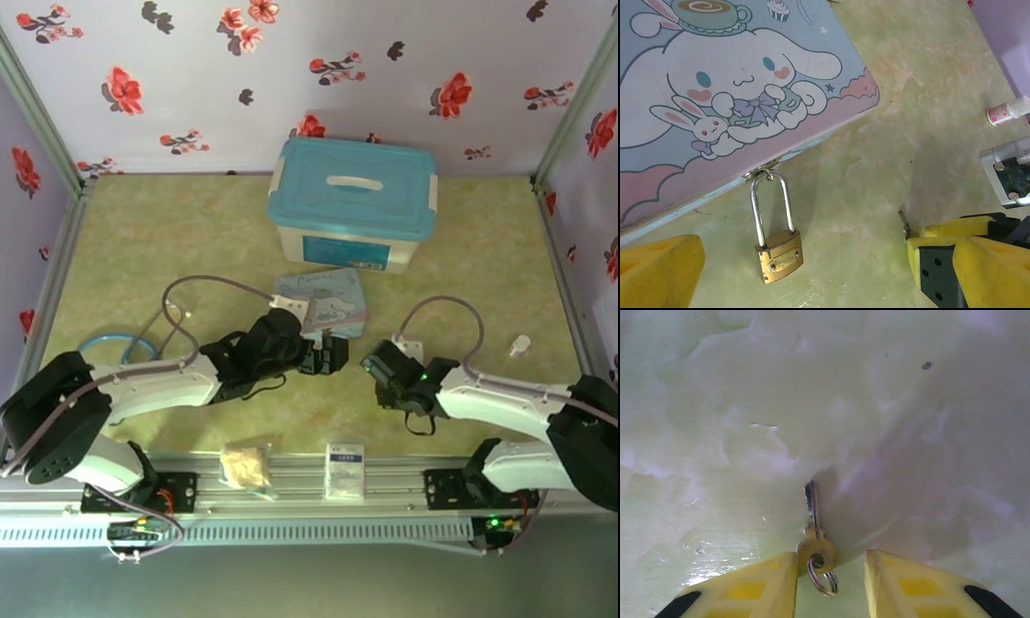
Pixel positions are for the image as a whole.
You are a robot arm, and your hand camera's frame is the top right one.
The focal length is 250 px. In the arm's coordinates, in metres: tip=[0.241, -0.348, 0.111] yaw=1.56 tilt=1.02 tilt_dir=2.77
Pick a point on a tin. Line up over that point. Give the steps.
Tin: at (716, 96)
Where the gripper would land: (767, 243)
Gap right in the picture: about -0.048 m
Gap up in the picture: about 0.057 m
Picture right, in the arm's axes = (cos(yaw), sin(yaw)) = (cos(1.56), sin(1.56)) = (0.011, 1.000)
Picture up, in the arm's axes = (-sin(yaw), cos(yaw)) = (-1.000, 0.011)
Move = gap right * picture right + gap up * picture up = -0.048 * (0.011, 1.000) + 0.057 * (-1.000, 0.011) = (-0.058, -0.047) m
Goal = tip + move = (0.241, -0.348) + (-0.058, -0.047) = (0.183, -0.395) m
Distance to move = sqrt((-0.058)^2 + (-0.047)^2) = 0.075 m
Lined up before the move (within 0.02 m)? 0.075 >= 0.02, so no
